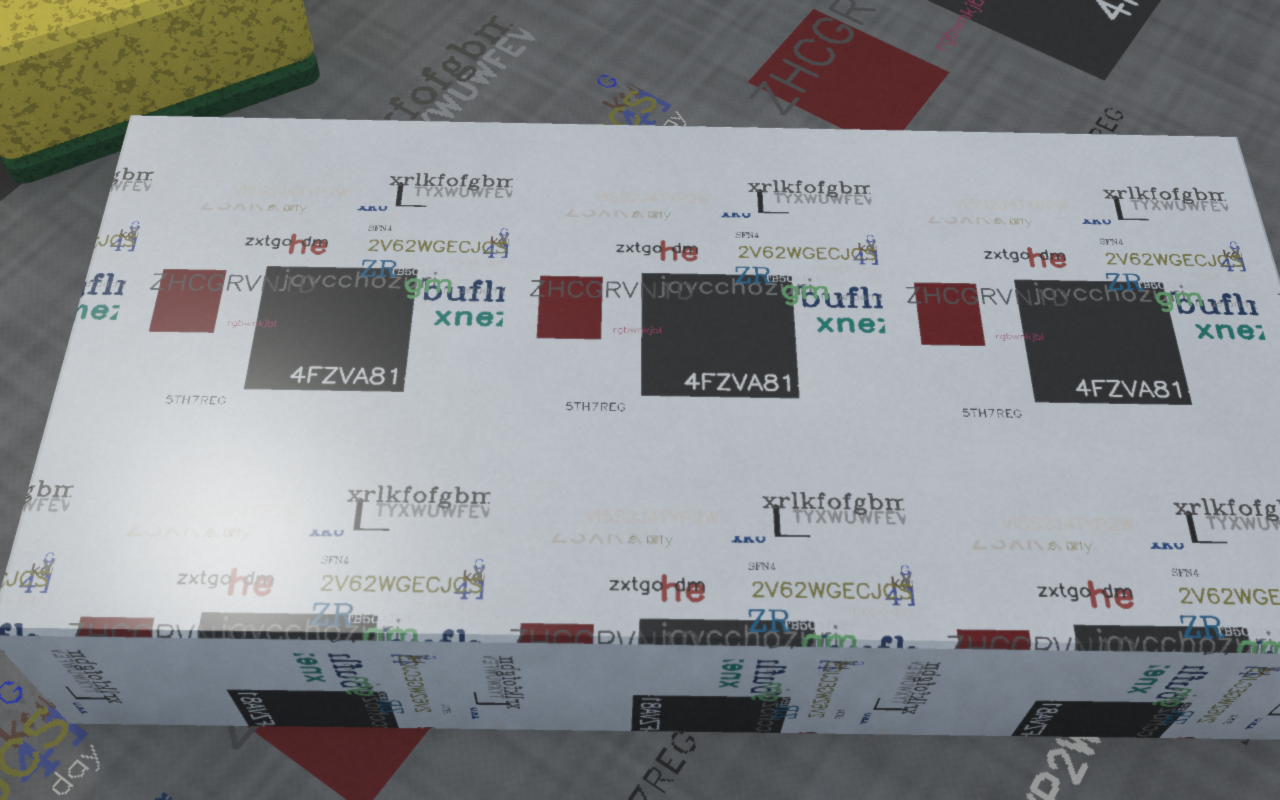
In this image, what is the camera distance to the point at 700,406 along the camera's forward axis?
0.678ft

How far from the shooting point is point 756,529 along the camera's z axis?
0.643 feet

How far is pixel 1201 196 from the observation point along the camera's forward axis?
23.1cm

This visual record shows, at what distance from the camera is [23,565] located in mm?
191

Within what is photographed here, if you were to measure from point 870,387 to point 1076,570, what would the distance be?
0.039m

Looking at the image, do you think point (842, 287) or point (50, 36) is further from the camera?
point (50, 36)

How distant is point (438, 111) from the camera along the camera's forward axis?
28.5 centimetres

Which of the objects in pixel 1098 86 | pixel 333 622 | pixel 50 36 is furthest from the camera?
pixel 1098 86

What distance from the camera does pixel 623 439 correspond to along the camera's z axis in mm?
203

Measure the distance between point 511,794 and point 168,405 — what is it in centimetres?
7.6

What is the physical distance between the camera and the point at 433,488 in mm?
198

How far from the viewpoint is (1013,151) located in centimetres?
23.5

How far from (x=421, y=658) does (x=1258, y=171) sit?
0.194m

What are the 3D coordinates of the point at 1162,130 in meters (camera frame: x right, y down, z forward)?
(0.106, -0.055, 0.287)

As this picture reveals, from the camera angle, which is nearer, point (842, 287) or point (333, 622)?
point (333, 622)

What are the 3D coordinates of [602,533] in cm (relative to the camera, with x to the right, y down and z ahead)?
(-0.5, 1.8, 19.5)

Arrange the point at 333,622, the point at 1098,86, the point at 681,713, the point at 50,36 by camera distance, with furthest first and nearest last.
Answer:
the point at 1098,86 → the point at 50,36 → the point at 681,713 → the point at 333,622

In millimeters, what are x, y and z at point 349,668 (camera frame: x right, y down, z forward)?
(-40, 37, 195)

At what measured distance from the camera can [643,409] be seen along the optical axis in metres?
0.206

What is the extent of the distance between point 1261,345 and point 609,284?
0.100 meters

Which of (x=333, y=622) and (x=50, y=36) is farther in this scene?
(x=50, y=36)

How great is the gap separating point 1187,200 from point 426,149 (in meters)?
0.125

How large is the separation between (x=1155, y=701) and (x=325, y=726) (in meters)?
0.123
